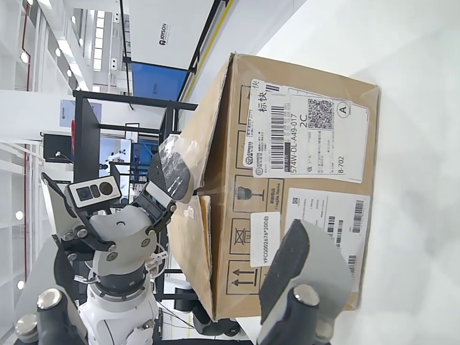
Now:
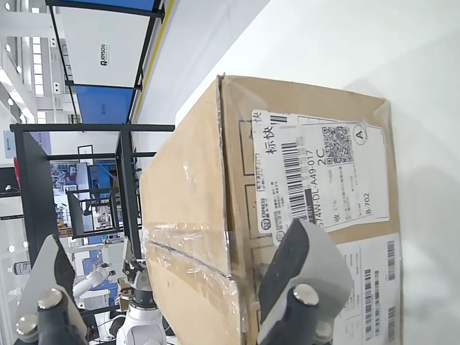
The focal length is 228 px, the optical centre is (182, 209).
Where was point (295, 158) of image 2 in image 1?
[280, 118]
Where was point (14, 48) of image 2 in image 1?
[79, 20]
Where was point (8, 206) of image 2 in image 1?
[55, 171]
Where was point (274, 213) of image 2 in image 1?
[257, 154]
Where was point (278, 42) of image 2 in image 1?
[308, 33]
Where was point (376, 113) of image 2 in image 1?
[363, 96]
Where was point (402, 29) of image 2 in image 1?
[398, 28]
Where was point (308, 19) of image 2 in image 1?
[332, 15]
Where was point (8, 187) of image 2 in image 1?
[58, 153]
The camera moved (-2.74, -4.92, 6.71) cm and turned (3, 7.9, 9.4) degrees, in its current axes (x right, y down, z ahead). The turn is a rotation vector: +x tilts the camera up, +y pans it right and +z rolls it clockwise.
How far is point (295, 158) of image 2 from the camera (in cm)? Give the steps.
Same point in image 1: (280, 118)
Lens distortion: small
With the camera's turn undone = (280, 118) rotated by (-3, -7.9, -9.4) degrees = (229, 124)
Parallax in x = 229 − 295 = -66 px
Pixels from centre = 229 − 182 = 47 px
Depth = (focal length × move right − pixels from centre × move ahead) ÷ parallax = (228 × (-2.74) − 47 × 6.71) ÷ (-66) = (-624.72 − 315.37) ÷ (-66) = -940.09 ÷ (-66) = 14.2 cm
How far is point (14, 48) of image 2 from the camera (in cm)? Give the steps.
Same point in image 1: (79, 20)
Lens distortion: too large to triangulate
Depth ≈ 445.8 cm
